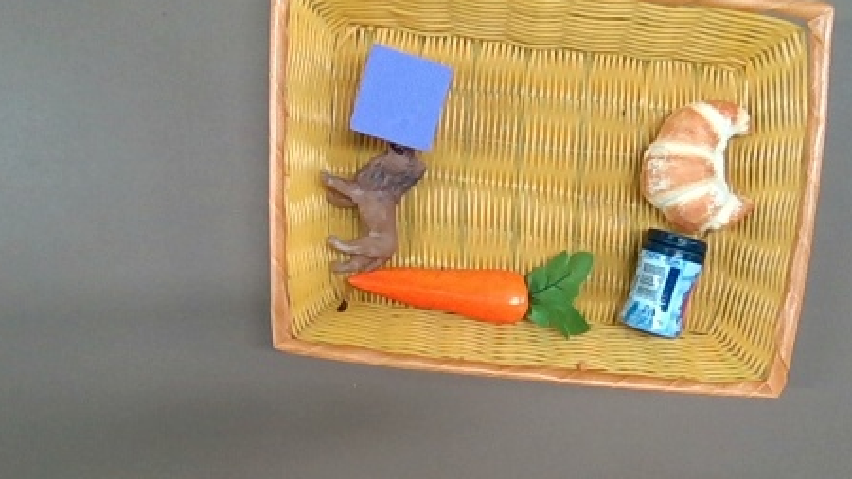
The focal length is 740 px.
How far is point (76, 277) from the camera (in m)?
0.603
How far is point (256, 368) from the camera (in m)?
0.611
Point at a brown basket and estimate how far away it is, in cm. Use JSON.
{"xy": [574, 67], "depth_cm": 57.2}
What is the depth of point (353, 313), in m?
0.595
